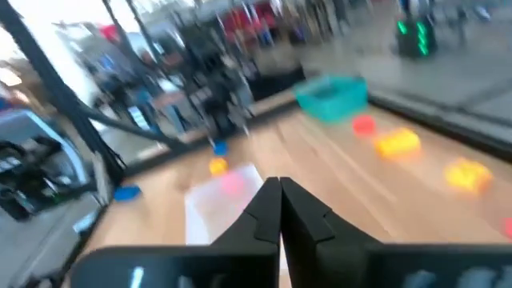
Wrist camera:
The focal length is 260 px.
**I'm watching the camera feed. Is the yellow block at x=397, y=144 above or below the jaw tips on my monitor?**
Above

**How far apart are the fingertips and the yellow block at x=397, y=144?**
Approx. 41.3 cm

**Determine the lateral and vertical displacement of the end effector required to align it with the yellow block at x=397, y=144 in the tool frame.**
Right: 23.2 cm / down: 10.3 cm

